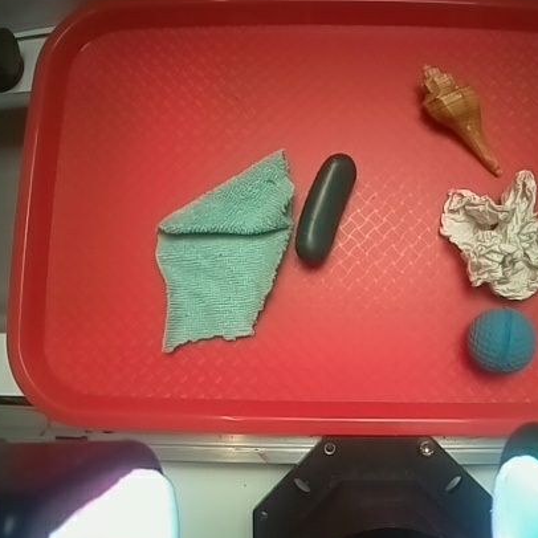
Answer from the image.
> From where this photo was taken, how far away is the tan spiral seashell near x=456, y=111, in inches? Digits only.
10
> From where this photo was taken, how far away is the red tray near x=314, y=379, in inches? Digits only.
10
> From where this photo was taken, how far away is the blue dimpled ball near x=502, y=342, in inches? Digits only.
10
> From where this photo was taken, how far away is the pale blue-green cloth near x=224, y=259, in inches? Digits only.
11
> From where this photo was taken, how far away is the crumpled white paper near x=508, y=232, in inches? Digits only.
10
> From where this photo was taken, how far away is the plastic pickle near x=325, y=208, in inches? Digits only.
10
